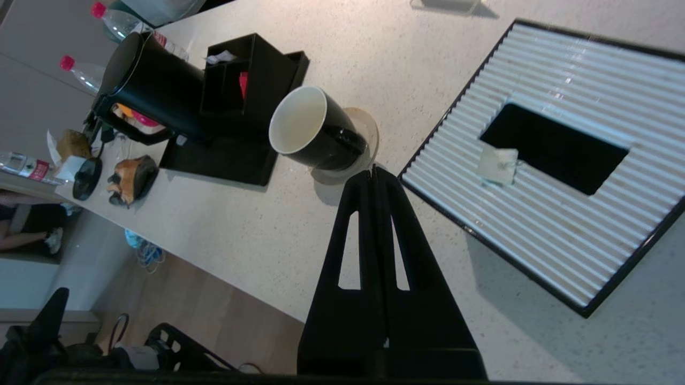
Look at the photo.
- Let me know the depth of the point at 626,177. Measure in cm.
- It's 16.7 centimeters away.
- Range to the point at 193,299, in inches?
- That's 79.5 inches.
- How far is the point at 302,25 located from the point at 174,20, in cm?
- Around 78.5 centimeters, point to point.
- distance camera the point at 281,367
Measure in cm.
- Depth: 151.5 centimeters.
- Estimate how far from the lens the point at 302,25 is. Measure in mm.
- It's 634 millimeters away.
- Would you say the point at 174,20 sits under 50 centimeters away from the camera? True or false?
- false
